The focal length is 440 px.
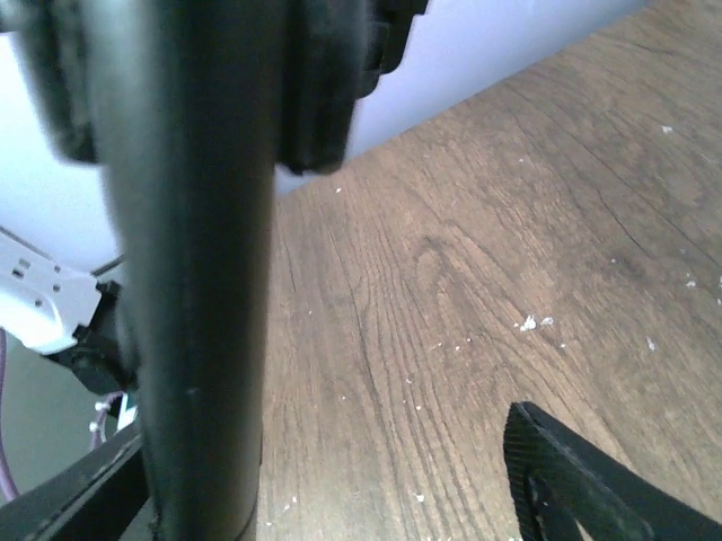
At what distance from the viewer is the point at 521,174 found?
1.548 feet

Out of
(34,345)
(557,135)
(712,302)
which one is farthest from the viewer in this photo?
(557,135)

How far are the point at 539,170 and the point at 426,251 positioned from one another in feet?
0.485

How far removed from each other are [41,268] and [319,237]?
0.290 metres

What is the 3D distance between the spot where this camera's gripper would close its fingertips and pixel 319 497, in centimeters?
30.5

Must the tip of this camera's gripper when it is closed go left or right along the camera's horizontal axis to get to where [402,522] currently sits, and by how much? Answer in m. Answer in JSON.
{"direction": "right", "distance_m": 0.030}

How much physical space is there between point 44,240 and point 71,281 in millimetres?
412

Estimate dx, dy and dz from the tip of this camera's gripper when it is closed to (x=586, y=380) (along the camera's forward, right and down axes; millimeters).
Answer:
(230, 167, 47)

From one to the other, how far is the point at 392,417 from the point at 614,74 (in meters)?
0.458

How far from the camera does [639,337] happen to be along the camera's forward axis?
1.072ft

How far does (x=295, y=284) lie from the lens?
520mm

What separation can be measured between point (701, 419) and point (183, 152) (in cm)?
35.6

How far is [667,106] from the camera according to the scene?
44.3 centimetres

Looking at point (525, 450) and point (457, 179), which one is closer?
point (525, 450)

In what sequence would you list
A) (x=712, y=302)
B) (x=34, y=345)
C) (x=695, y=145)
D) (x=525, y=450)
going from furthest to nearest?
1. (x=695, y=145)
2. (x=34, y=345)
3. (x=712, y=302)
4. (x=525, y=450)

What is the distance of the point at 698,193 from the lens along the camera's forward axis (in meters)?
0.374

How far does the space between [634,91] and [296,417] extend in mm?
493

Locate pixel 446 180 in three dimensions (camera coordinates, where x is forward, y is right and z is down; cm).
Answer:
(51.6, 10.2, -10.5)

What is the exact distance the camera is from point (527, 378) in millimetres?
344

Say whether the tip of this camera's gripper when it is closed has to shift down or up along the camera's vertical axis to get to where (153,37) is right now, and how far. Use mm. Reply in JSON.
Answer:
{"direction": "up", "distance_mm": 53}

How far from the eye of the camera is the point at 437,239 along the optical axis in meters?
0.468

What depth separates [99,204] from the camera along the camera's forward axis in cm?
67.3

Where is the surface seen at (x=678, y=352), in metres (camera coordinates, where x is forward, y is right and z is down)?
(0.310, 0.227, 0.058)

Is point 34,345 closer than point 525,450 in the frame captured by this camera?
No

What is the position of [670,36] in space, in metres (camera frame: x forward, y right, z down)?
(0.501, 0.358, -0.269)

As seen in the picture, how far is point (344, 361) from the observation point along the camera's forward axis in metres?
0.426

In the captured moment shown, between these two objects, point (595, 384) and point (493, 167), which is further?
point (493, 167)
